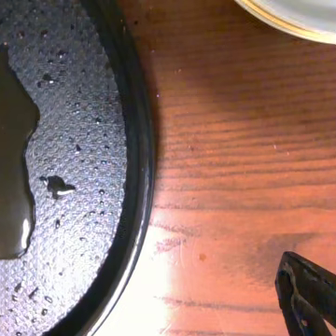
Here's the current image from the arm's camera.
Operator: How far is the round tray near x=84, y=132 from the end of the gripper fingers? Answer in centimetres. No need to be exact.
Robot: about 11 centimetres
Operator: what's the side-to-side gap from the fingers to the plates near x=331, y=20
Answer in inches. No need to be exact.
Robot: 4 inches right
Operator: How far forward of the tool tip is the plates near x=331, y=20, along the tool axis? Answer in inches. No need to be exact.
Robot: about 3 inches
